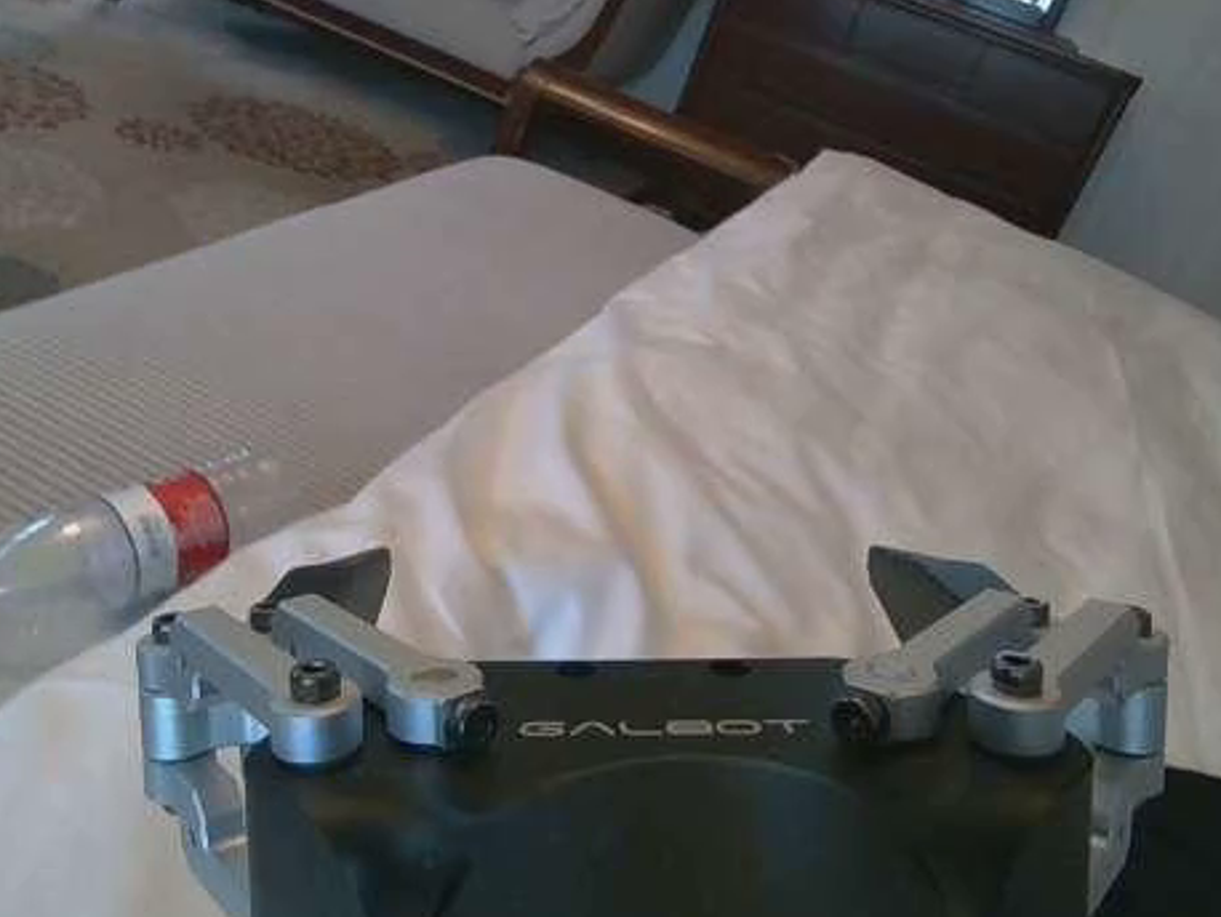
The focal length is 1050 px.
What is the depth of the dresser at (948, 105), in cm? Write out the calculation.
Actual size ≈ 108.5 cm
Edges: (712, 21), (1096, 159)
Apparent size = √((1096 - 712)² + (159 - 21)²) = 408 px
Depth = focal length × actual size / apparent size = 1050 × 108.5 / 408 = 279.2 cm
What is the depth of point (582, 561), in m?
0.46
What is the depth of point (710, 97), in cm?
302.3
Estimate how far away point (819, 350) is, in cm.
81.7
